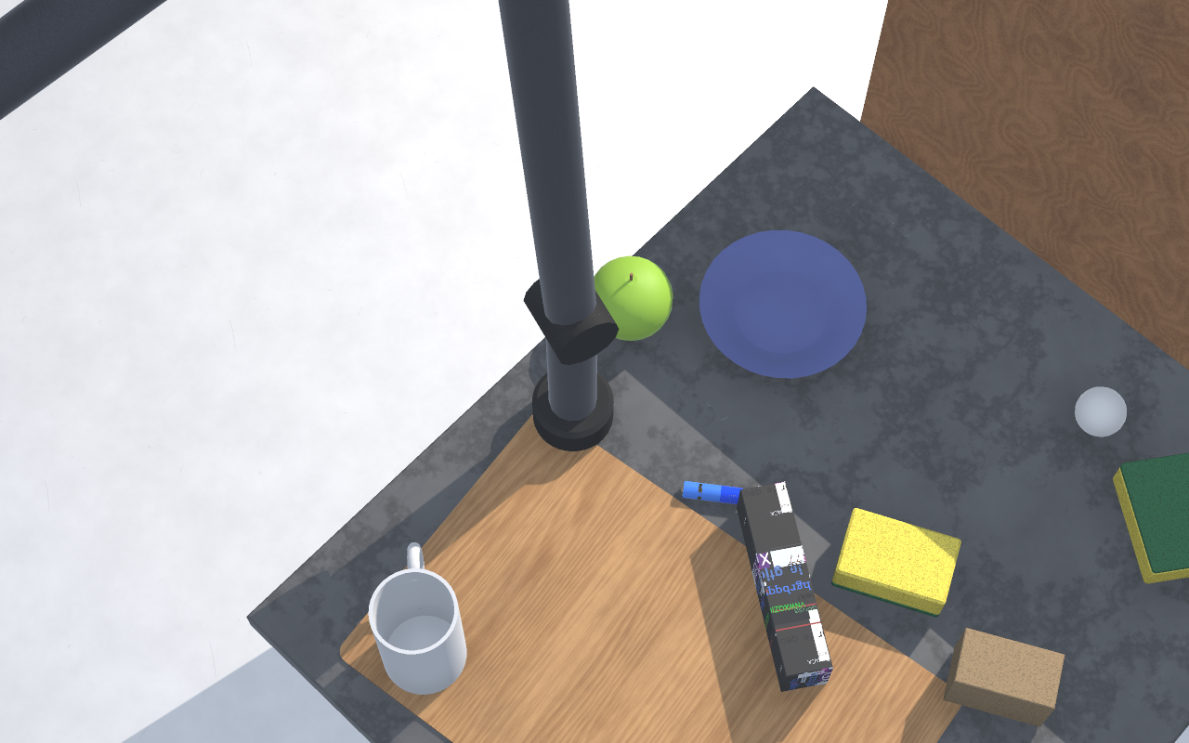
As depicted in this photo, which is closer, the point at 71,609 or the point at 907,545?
the point at 907,545

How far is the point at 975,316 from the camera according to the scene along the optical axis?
66.12 inches

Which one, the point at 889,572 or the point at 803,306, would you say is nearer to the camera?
the point at 889,572

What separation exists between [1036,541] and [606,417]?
1.228 feet

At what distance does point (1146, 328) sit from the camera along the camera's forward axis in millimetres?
1890

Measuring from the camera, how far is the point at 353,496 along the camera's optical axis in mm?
2278

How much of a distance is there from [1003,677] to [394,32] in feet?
4.663

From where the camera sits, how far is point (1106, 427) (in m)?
1.599

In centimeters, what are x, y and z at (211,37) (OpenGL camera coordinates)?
(-51.8, 45.1, -256.5)

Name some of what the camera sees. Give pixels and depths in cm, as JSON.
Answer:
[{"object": "box", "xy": [784, 587], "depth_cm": 152.2}, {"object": "plate", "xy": [782, 304], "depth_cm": 168.0}]

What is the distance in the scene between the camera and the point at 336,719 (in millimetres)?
2161

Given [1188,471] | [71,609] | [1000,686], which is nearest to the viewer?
[1000,686]

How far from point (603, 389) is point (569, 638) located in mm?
212

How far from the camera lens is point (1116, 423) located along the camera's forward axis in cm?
159.8

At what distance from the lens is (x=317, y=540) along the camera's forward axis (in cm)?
225.4

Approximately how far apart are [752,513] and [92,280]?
117.1 cm

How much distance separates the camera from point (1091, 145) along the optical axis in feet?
5.732

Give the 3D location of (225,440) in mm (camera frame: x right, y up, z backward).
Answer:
(-449, -84, -2310)
